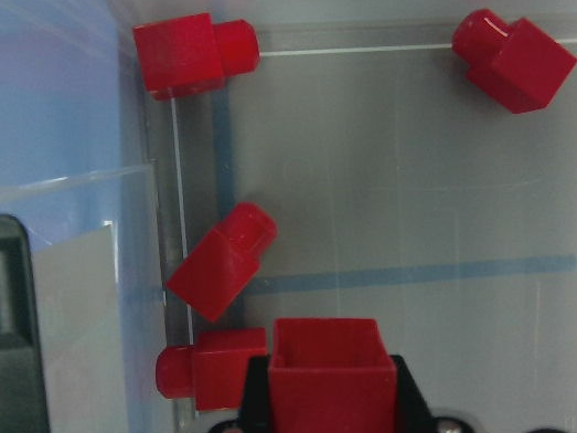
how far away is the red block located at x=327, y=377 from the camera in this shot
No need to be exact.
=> 0.13 m
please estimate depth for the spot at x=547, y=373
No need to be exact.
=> 0.31 m
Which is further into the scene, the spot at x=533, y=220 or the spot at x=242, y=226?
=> the spot at x=533, y=220
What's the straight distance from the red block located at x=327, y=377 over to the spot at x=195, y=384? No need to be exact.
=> 0.14 m
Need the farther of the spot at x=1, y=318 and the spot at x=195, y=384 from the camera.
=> the spot at x=195, y=384
